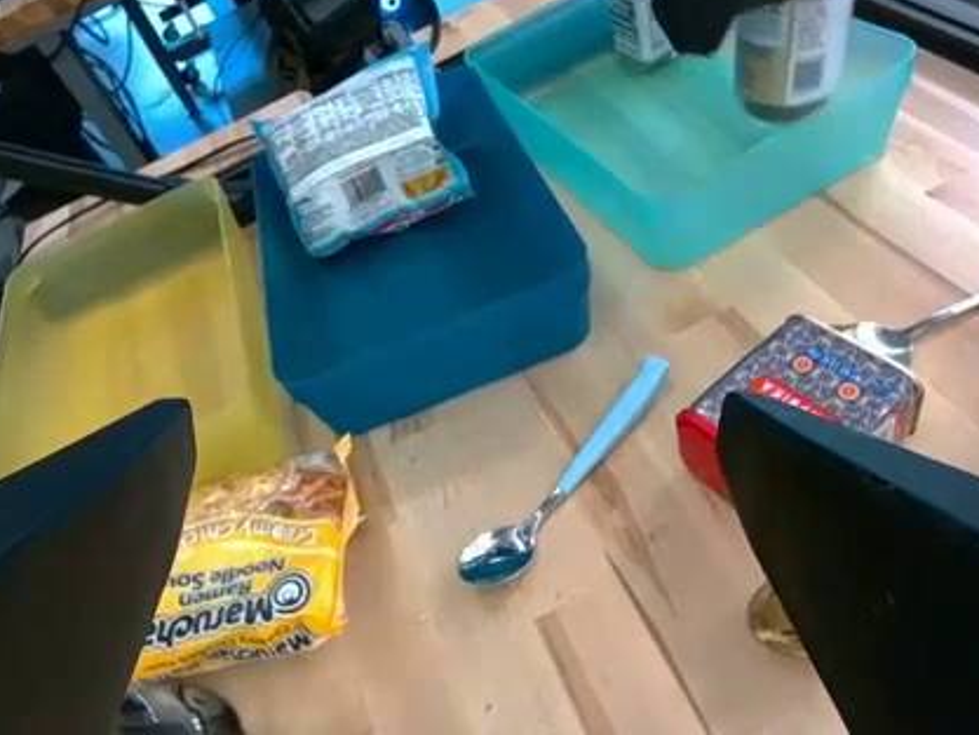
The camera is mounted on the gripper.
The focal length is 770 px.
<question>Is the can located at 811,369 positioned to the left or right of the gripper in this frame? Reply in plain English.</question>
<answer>Aligning the TCP with the can located at 811,369 requires a shift to the right.</answer>
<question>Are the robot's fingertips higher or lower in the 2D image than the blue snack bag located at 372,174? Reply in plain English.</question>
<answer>In the 2D image, the robot's fingertips appear lower than the blue snack bag located at 372,174.</answer>
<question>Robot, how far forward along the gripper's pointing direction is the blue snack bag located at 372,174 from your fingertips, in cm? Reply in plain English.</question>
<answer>The axial distance from the jaws to the blue snack bag located at 372,174 is 44.6 cm.</answer>
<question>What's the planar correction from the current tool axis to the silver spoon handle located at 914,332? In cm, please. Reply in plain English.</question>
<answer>The alignment correction needed for the silver spoon handle located at 914,332 in the gripper's own frame is 24.6 cm right and 9.0 cm down.</answer>
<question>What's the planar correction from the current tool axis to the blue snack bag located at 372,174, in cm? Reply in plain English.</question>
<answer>In the tool frame, pointing the fingers straight at the blue snack bag located at 372,174 calls for a shift of 3.4 cm left and 4.7 cm down.</answer>
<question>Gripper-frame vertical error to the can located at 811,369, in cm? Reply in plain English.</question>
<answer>The gripper's vertical error to the can located at 811,369, expressed in its own frame, is 8.9 cm down.</answer>
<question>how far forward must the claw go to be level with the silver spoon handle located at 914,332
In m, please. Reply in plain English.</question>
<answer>Measured along the approach axis, the fingertips are short of the silver spoon handle located at 914,332 by 0.257 m.</answer>
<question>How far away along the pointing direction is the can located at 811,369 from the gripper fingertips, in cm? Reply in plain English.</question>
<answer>The along-axis distance from the fingertips to the can located at 811,369 works out to 21.2 cm.</answer>
